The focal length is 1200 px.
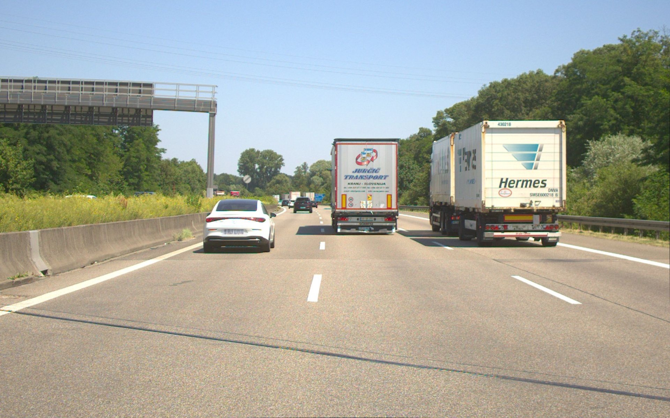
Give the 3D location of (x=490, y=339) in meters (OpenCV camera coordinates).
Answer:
(1.64, 1.40, 12.46)

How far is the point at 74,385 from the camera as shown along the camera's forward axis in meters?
9.46

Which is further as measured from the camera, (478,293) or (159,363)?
(478,293)

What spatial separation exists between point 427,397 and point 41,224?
51.2 feet

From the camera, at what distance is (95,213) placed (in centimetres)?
2897

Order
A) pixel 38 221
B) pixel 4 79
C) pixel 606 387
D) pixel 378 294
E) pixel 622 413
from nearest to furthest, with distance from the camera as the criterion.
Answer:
pixel 622 413, pixel 606 387, pixel 378 294, pixel 38 221, pixel 4 79

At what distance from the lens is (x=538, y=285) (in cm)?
2019

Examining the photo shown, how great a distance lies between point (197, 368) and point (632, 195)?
44.6m

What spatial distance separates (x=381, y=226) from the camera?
155ft

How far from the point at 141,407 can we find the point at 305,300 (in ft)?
27.9

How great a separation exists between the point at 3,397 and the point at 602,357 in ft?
18.2

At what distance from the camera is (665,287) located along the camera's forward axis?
19.9 metres

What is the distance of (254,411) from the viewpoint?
27.3ft

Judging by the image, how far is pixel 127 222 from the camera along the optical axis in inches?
1266

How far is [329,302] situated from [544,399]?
7.80m

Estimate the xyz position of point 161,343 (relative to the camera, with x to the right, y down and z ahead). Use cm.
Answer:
(-172, 139, 1199)

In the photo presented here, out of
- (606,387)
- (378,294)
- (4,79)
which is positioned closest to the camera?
(606,387)

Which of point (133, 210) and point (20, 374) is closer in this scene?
point (20, 374)

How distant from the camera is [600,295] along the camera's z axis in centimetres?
1829

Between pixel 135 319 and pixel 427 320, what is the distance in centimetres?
349

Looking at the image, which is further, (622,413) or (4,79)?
(4,79)

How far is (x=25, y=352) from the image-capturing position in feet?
37.0

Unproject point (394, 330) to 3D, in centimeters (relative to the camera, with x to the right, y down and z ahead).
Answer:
(69, 139, 1339)
